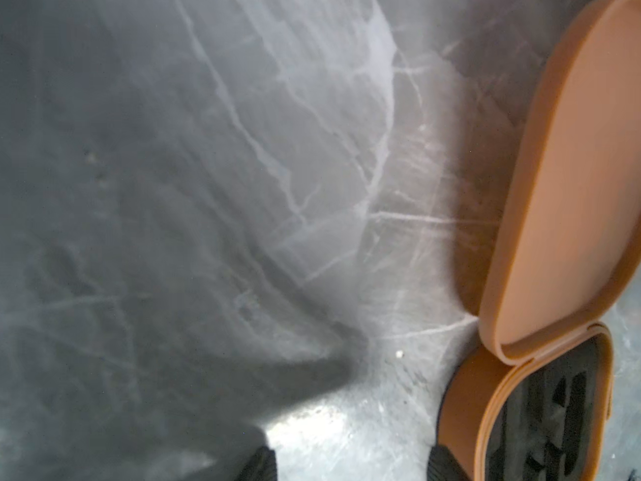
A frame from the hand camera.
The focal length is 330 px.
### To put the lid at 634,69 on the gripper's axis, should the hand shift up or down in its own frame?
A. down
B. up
B.

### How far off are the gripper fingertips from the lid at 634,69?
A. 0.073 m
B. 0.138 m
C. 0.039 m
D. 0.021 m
B.

